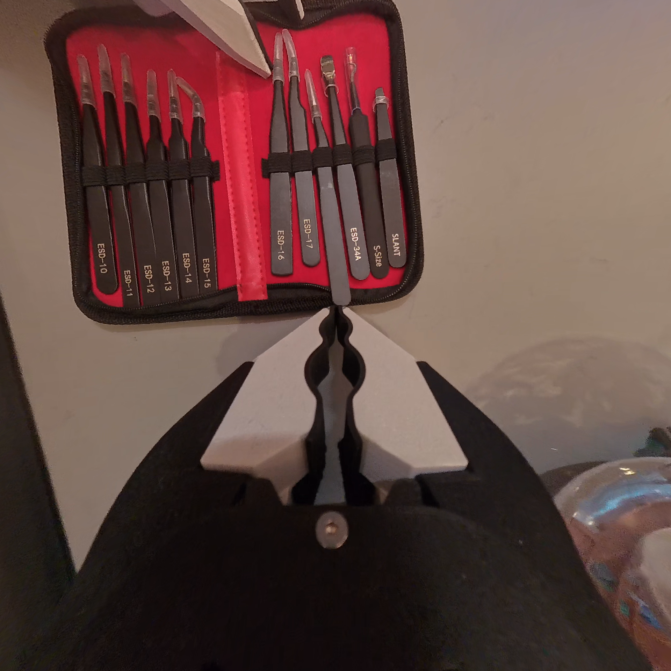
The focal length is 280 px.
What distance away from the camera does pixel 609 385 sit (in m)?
0.16

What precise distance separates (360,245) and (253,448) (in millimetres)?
116

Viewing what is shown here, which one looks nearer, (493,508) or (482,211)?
(493,508)

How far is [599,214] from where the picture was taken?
161 mm

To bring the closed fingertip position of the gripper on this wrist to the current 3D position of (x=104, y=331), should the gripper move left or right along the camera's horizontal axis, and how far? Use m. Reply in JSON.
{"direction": "left", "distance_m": 0.130}

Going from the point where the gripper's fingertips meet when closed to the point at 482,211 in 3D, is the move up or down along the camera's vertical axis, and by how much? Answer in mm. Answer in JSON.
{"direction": "up", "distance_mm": 56}

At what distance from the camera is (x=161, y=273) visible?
0.487 feet

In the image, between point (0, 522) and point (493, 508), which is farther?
point (0, 522)

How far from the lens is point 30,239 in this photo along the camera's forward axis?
0.511 feet

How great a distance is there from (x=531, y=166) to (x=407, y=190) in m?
0.08

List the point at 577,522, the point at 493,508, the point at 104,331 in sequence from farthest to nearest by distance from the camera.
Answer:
the point at 104,331 → the point at 577,522 → the point at 493,508

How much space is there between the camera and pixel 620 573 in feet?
0.40

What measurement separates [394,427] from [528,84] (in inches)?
8.29

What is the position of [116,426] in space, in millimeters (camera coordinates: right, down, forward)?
(-123, 51, 157)

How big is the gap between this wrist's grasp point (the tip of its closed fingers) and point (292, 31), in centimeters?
15.2

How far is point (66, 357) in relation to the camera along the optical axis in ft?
0.51

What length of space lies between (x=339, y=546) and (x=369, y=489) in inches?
4.87

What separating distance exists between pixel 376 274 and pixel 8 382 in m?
0.20

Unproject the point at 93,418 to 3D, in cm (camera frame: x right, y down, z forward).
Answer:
(-13.5, 4.6, 15.7)

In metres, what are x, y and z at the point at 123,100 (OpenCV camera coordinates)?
(-0.115, -0.127, 0.152)

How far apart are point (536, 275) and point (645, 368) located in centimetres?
8.2

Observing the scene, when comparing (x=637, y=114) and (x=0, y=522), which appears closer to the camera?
(x=0, y=522)

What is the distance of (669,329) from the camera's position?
0.531 ft

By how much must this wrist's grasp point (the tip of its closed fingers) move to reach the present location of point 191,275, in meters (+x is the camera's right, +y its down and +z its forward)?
(-0.077, -0.017, -0.003)

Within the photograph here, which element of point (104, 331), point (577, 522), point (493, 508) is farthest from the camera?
point (104, 331)

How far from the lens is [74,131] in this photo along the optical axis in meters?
0.15

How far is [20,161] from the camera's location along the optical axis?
0.510 ft
